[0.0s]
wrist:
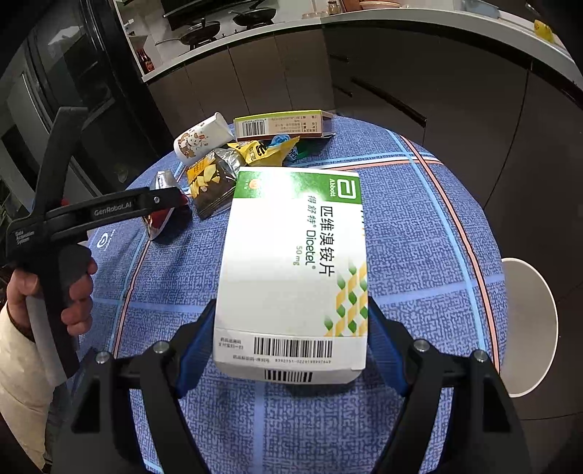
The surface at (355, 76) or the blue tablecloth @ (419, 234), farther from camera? Farther: the surface at (355, 76)
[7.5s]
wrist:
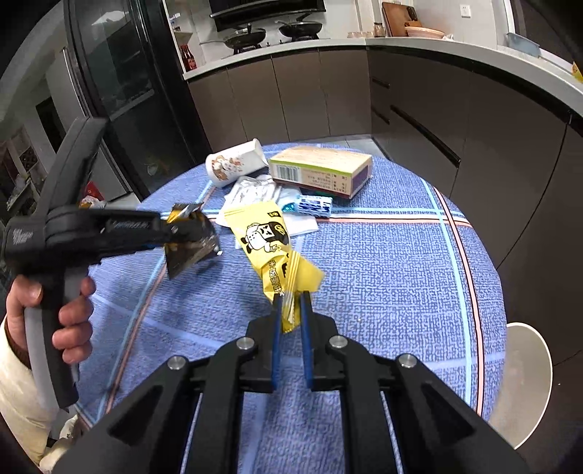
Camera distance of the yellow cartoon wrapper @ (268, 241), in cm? Roughly 14.5 cm from the viewpoint.
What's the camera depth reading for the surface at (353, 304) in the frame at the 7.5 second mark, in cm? Roughly 17.3 cm.
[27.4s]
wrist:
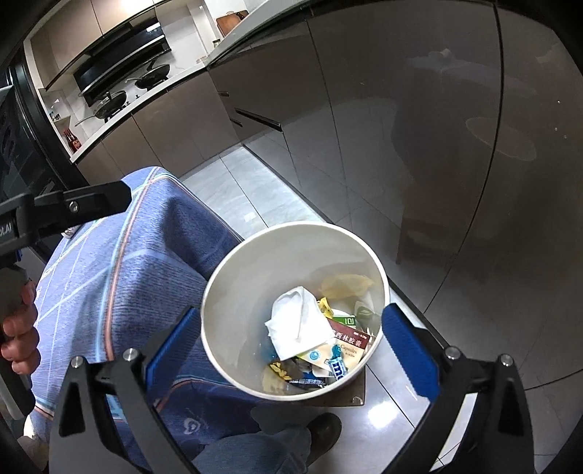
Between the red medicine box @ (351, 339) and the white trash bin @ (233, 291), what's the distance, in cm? About 18.0 cm, straight-line.
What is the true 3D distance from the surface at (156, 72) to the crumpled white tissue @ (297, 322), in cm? Looks like 196.8 cm.
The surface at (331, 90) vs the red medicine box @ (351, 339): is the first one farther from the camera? Yes
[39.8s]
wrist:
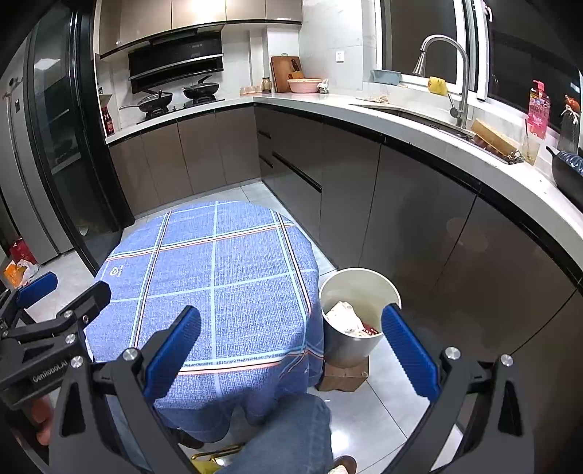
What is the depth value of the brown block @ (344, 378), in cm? Approximately 56.3 cm.
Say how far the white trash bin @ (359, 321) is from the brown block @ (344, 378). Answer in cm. About 18.8 cm.
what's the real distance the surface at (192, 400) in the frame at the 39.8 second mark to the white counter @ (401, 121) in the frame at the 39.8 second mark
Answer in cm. Around 79.1 cm.
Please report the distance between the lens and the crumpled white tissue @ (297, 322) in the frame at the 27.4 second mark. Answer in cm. Somewhere near 30.0 cm.
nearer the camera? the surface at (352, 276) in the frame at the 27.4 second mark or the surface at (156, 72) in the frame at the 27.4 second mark The surface at (352, 276) in the frame at the 27.4 second mark is in front.
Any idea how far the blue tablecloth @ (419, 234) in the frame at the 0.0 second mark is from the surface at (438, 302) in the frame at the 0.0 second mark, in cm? approx 6.0 cm
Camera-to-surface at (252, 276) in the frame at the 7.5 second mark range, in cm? Roughly 21.0 cm.
